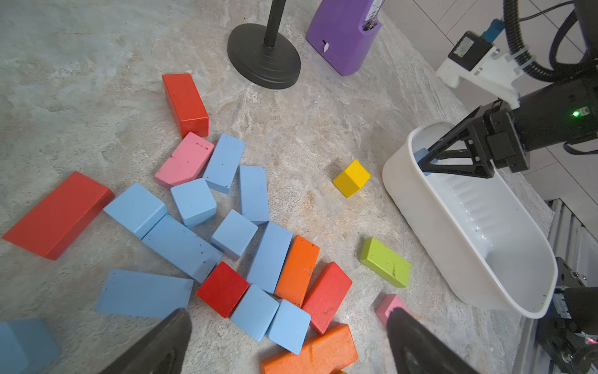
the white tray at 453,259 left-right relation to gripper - Right
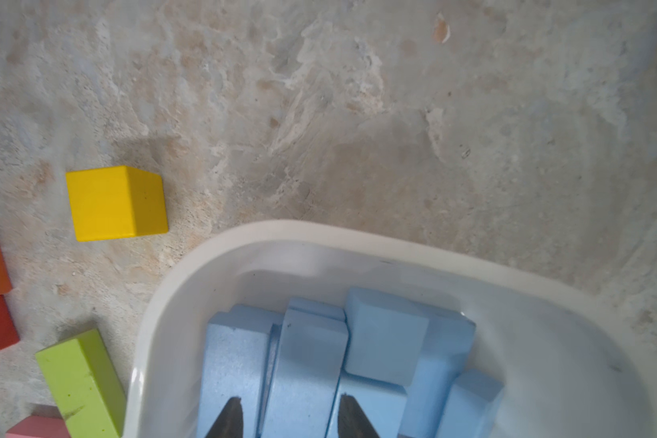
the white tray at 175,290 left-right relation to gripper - Left
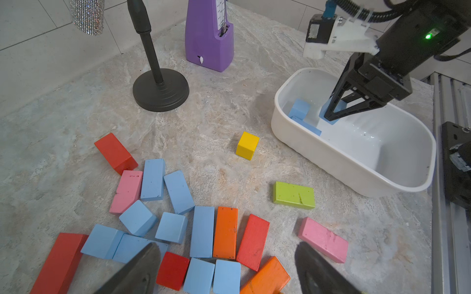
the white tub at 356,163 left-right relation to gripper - Right
